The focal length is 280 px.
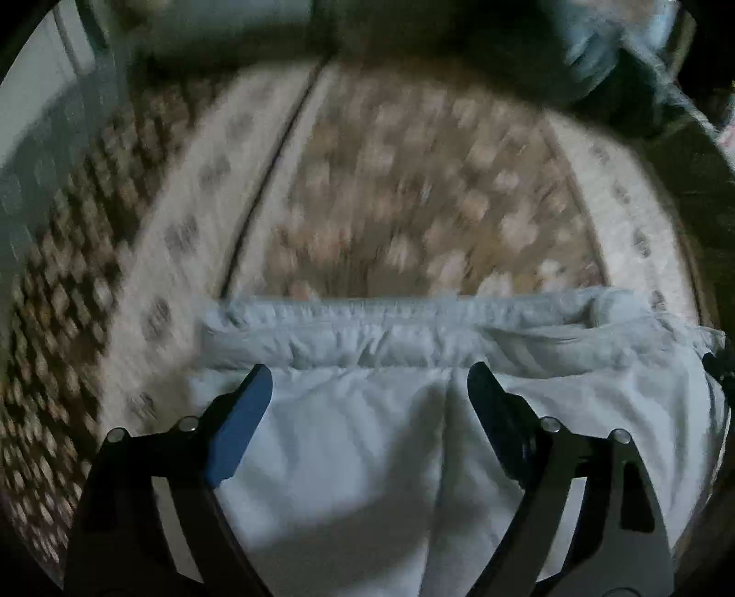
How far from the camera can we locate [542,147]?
0.353 metres

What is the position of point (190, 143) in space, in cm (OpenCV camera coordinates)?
(-29.9, -25.4, 36.1)

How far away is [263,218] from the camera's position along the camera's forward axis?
29.5 centimetres

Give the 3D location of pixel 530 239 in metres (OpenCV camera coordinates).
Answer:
(0.183, -0.061, 0.277)

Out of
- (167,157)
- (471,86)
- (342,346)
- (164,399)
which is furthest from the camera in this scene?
(471,86)

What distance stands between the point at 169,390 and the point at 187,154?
35.8cm

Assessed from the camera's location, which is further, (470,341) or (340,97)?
(340,97)

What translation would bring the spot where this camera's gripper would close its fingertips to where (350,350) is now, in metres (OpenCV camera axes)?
(-0.011, 0.004, 0.061)

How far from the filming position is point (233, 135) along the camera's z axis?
359mm

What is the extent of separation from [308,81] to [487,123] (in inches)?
13.33

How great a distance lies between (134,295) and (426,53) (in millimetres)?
710

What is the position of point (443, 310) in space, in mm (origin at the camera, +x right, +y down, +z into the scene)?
(63, 14, 227)

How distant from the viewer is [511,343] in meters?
0.193

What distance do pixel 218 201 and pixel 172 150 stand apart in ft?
0.678

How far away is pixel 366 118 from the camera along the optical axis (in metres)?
0.363

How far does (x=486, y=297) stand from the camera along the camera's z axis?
24.1cm

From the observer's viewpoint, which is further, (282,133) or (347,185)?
(282,133)

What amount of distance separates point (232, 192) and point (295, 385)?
0.267 meters

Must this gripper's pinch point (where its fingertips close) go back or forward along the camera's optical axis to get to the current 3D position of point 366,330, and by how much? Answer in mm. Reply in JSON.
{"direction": "forward", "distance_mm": 69}

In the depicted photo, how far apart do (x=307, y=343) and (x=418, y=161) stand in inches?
10.16

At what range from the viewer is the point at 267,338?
7.39 inches

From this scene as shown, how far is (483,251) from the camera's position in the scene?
270 mm

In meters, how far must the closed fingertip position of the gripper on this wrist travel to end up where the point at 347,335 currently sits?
0.066

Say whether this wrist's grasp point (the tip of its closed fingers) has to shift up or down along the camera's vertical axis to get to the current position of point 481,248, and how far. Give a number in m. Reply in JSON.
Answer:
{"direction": "up", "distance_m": 0.080}

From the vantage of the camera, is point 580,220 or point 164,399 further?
point 580,220

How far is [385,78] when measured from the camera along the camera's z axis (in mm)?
423

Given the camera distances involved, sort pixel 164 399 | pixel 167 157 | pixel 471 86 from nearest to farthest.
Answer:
1. pixel 164 399
2. pixel 167 157
3. pixel 471 86
